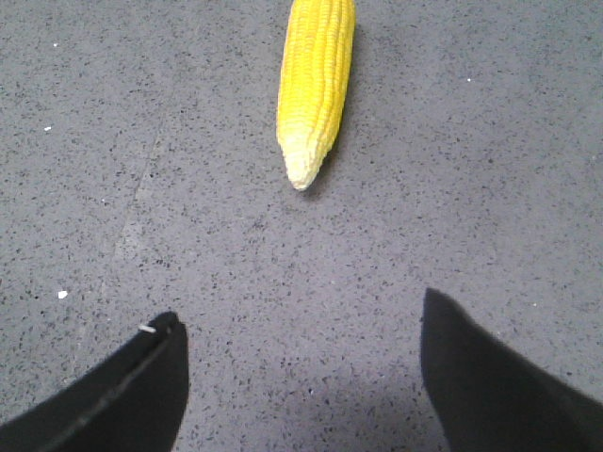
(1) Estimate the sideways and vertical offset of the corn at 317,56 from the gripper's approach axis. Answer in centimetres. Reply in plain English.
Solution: It's 0.8 cm right and 6.1 cm up in the gripper's frame.
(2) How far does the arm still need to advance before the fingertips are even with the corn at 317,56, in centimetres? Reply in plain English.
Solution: 23.4 cm in the pointing direction.
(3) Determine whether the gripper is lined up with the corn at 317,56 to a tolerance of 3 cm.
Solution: no
